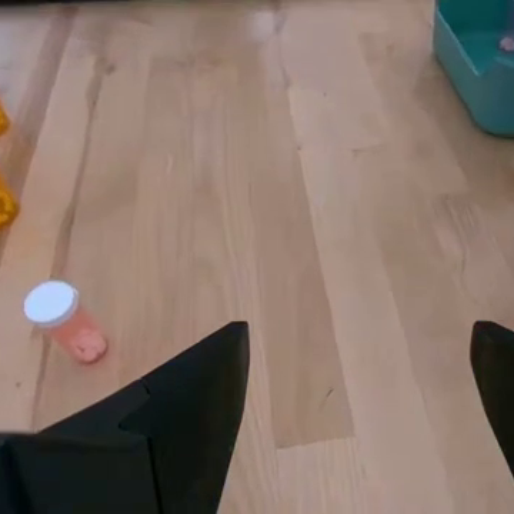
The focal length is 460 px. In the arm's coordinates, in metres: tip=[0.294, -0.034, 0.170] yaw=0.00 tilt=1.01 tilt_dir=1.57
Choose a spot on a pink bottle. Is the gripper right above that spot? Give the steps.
Pink bottle: at (53, 311)
Spot straight below the gripper: (333, 494)
Gap right in the image ≈ -0.151 m
Gap up in the image ≈ 0.076 m
Image right, in the arm's axes = (cos(yaw), sin(yaw)) = (cos(0.00), sin(0.00)) = (1.000, 0.000)
Image up, in the arm's axes = (-sin(yaw), cos(yaw)) = (0.000, 1.000)
Move = gap right · image right + gap up · image up = -0.151 · (1.000, 0.000) + 0.076 · (0.000, 1.000) = (-0.151, 0.076) m
Goal = tip + move = (0.294, -0.034) + (-0.151, 0.076) = (0.143, 0.042) m
Length of the move = √((-0.151)² + 0.076²) = 0.169 m
Lined up (within 0.02 m)? 0.169 ≥ 0.02, so no
